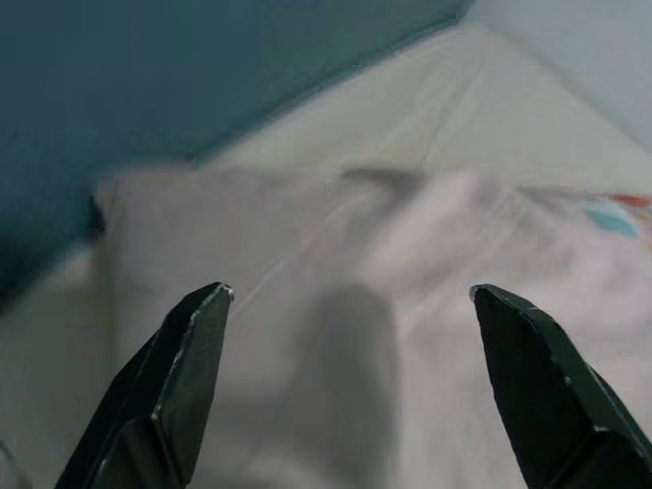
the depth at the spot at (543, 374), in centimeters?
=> 7.8 cm
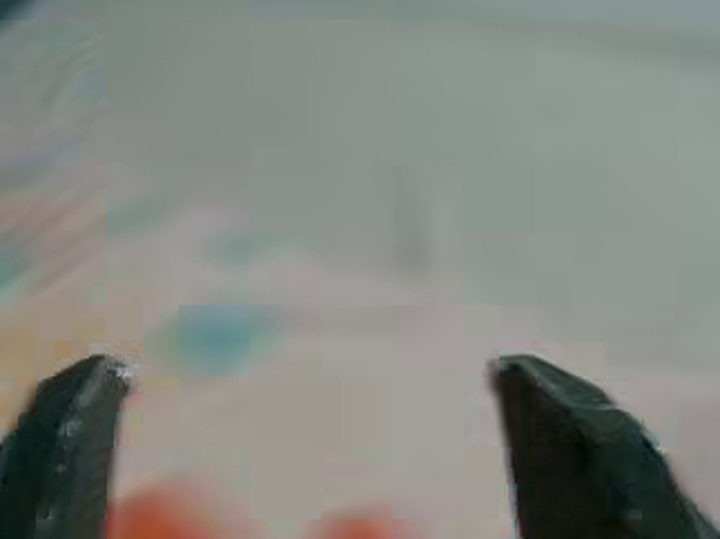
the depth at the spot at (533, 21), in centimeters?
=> 89.0 cm
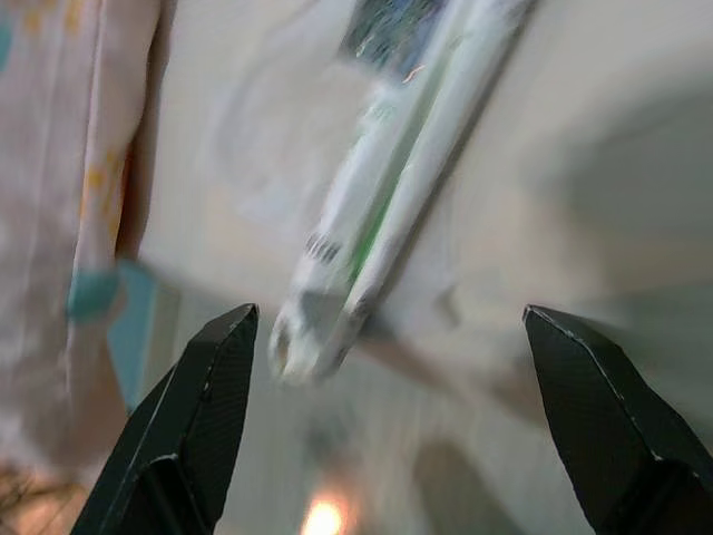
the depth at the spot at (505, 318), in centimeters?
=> 11.8 cm
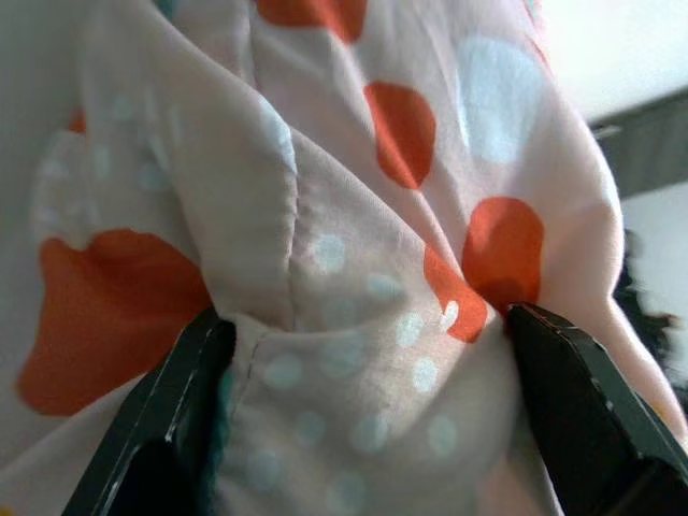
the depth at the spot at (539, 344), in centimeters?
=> 9.1 cm
